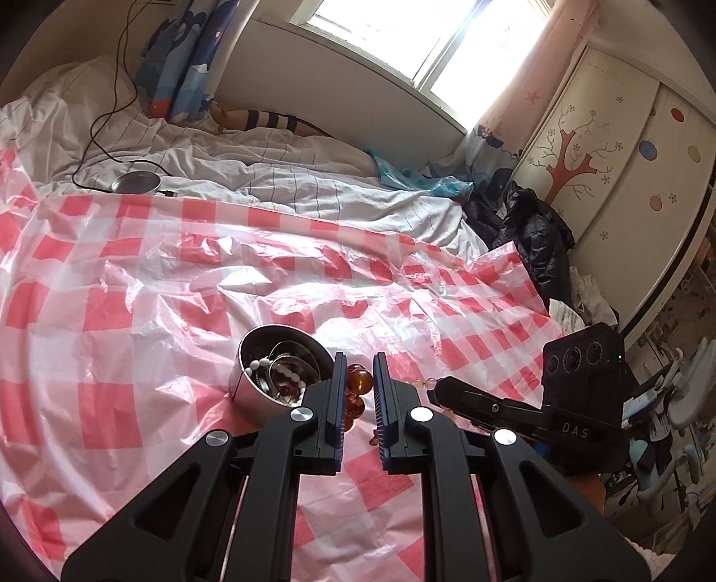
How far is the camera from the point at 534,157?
137.3 cm

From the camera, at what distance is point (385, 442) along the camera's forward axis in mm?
74

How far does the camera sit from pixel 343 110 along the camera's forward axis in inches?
35.04

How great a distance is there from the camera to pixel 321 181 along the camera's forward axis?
2.142 ft

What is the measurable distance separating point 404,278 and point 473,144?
98.3 centimetres

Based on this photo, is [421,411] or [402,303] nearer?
[421,411]

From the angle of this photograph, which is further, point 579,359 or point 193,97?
point 193,97

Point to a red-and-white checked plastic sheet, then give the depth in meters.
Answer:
(134, 291), 0.224 meters

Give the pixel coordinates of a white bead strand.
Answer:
[256,365]

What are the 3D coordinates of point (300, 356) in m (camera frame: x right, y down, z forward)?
(-0.057, 0.066, 0.275)

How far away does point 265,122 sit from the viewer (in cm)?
73.9

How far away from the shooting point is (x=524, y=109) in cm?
96.1

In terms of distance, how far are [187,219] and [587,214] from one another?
178.7cm

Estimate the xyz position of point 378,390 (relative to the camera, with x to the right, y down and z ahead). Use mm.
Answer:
(8, 36, 97)

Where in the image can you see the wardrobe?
(627, 157)

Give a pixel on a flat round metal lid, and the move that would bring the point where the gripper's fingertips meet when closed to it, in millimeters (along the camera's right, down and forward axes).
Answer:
(137, 182), offset (-390, -229, 218)

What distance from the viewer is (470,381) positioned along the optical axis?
1.258 ft

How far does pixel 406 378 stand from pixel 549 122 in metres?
1.952

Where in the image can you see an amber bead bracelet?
[358, 381]

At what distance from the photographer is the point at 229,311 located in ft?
0.955

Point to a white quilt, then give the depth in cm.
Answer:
[269, 170], 59.8 cm

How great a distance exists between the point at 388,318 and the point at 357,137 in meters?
0.874

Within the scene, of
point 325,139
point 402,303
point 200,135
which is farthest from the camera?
point 325,139
